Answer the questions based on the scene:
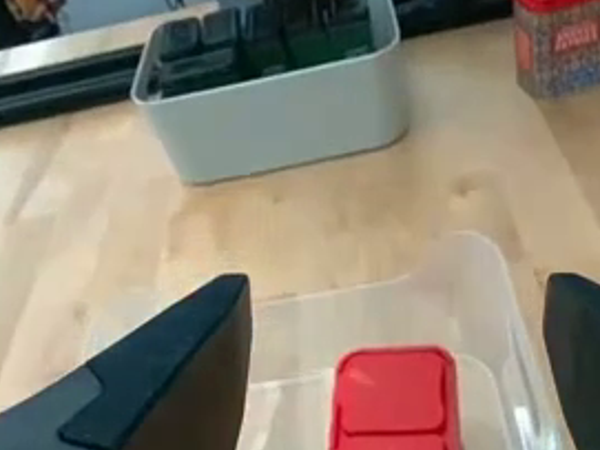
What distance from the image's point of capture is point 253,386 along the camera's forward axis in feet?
1.320

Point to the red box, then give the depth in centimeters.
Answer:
(392, 431), 26.2 centimeters

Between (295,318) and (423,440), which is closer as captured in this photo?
(423,440)

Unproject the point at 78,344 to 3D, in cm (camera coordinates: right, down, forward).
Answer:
(-13.9, 7.4, 45.9)

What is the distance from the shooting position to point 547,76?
1.687 ft

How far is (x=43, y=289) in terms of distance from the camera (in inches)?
19.92

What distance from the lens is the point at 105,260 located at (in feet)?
1.691

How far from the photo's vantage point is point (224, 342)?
9.1 centimetres

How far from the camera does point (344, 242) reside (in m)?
0.471

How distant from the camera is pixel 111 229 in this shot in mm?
540

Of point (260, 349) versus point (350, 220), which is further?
point (350, 220)

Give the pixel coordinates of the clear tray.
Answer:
(501, 295)

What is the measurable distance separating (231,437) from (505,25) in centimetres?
59.9

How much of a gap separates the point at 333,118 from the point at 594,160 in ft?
0.590

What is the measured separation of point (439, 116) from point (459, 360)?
8.95 inches

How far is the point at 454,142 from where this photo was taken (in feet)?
1.703

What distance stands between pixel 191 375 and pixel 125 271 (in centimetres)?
43.5

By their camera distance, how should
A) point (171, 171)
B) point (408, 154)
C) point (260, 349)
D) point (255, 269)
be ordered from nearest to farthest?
point (260, 349) → point (255, 269) → point (408, 154) → point (171, 171)

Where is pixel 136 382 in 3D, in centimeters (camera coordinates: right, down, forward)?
(-1.6, 1.6, 7.3)
